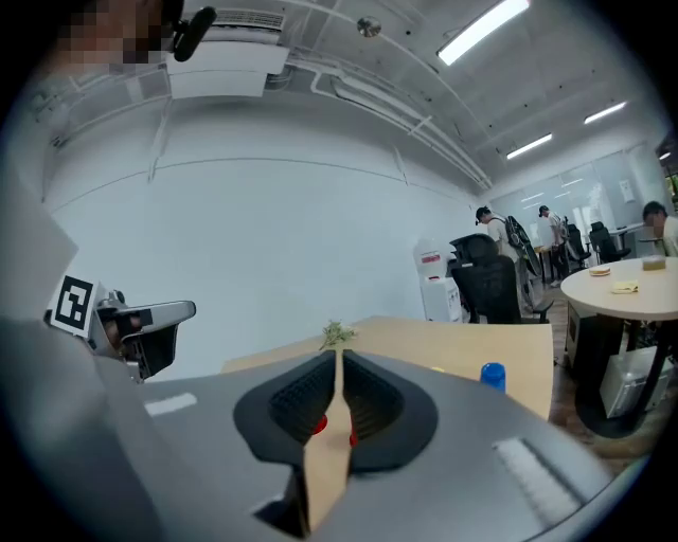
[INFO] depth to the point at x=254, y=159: 1029 millimeters
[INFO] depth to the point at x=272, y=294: 961 millimeters
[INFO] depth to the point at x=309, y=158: 1252 millimeters
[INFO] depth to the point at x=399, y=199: 1690 millimeters
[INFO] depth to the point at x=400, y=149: 1988 millimeters
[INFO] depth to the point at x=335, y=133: 1455 millimeters
